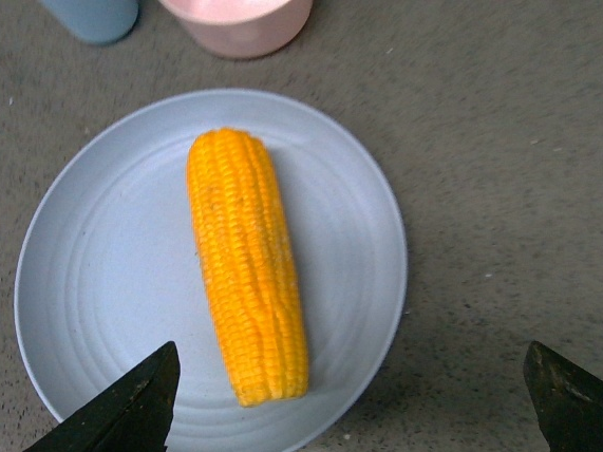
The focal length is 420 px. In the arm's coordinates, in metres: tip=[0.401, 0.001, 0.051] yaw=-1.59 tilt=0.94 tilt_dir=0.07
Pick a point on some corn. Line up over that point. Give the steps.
Corn: pixel (248, 264)
Spot straight below the gripper: (351, 397)
Offset right in the image ≈ -0.048 m
Offset up in the image ≈ 0.059 m
Image right, in the arm's axes = (cos(yaw), sin(yaw)) = (cos(-1.59), sin(-1.59)) = (-0.019, -1.000)
Image up, in the arm's axes = (-sin(yaw), cos(yaw)) = (1.000, -0.019)
Move = offset right × image right + offset up × image up = -0.048 × (-0.019, -1.000) + 0.059 × (1.000, -0.019) = (0.060, 0.047) m
Target = tip + move = (0.401, 0.001) + (0.060, 0.047) = (0.461, 0.048) m
Length of the move = √(0.060² + 0.047²) = 0.076 m
Lined up before moving (within 0.02 m)? 0.076 ≥ 0.02, so no
